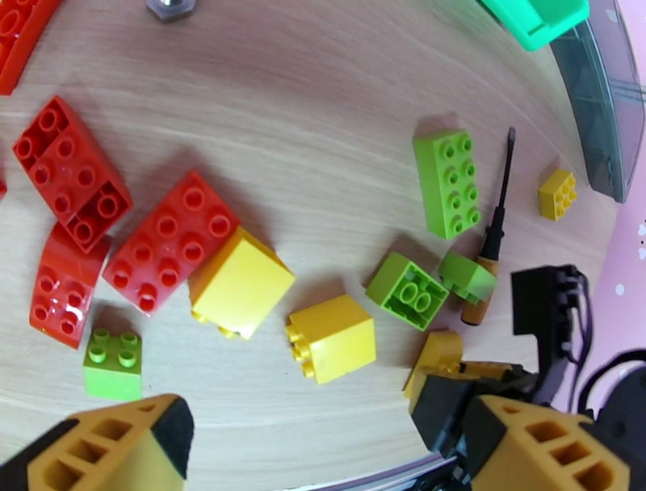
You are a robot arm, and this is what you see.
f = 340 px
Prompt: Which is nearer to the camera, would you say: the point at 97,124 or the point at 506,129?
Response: The point at 97,124.

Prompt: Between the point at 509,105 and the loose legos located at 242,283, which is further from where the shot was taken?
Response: The point at 509,105.

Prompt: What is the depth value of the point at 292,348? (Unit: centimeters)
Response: About 19.5 centimetres.

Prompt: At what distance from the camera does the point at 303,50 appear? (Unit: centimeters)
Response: About 14.7 centimetres.

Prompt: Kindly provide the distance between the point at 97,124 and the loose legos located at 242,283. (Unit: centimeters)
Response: About 10.1 centimetres.

